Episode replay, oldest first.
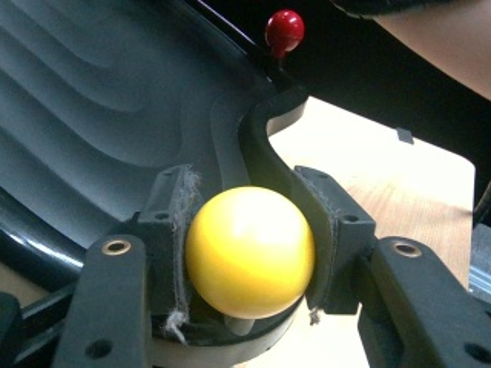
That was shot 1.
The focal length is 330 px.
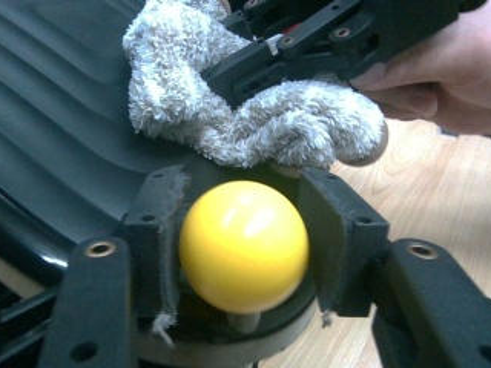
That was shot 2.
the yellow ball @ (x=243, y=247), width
about 0.031m
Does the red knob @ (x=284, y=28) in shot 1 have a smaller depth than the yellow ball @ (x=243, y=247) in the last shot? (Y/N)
N
